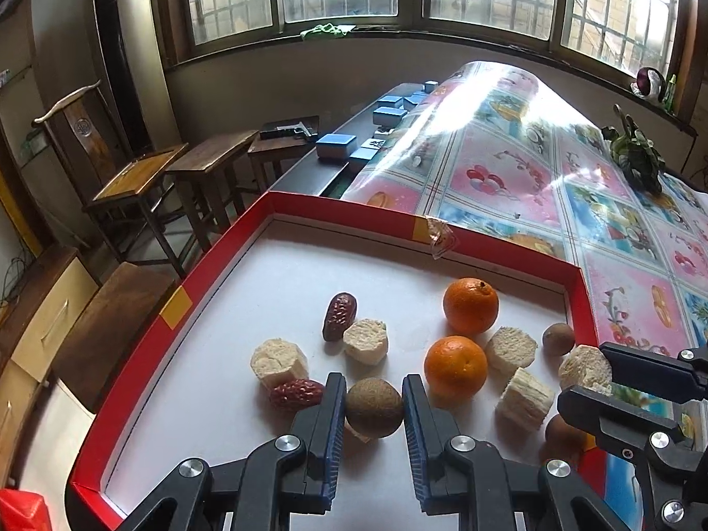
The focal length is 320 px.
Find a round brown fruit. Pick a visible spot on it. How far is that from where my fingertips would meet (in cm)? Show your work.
Where the fingertips would meet: pixel (371, 392), depth ≈ 13.1 cm
Round brown fruit: pixel (374, 407), depth ≈ 10.7 cm
Forward = object depth - fingertip depth = 10.7 - 13.1 = -2.4 cm
Right of the fingertips ≈ 0.1 cm
Down from the fingertips ≈ -0.1 cm
Distance = sqrt(forward^2 + right^2 + down^2) = sqrt((-2.4)^2 + 0.1^2 + (-0.1)^2) = 2.4 cm
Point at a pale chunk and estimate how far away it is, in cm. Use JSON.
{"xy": [279, 362], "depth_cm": 15.7}
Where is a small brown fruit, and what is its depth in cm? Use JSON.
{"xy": [557, 338], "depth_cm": 17.5}
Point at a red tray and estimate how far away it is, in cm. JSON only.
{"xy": [577, 302], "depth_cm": 19.8}
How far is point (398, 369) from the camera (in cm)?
17.6
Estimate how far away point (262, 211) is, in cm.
24.1
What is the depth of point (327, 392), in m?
0.105
